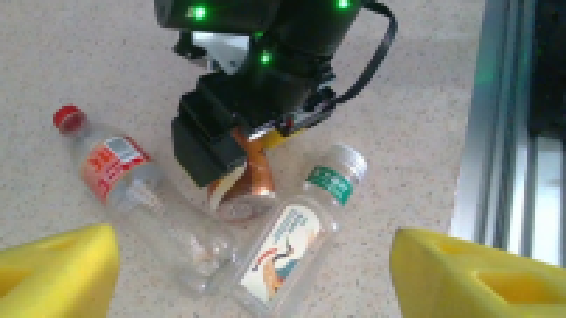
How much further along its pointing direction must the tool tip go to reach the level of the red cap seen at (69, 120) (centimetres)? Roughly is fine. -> 29 cm
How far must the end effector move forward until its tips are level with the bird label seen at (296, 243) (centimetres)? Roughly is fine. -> 15 cm
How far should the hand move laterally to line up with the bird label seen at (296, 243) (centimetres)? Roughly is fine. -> Right: 3 cm
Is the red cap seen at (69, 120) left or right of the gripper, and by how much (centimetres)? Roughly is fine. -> Left: 19 cm
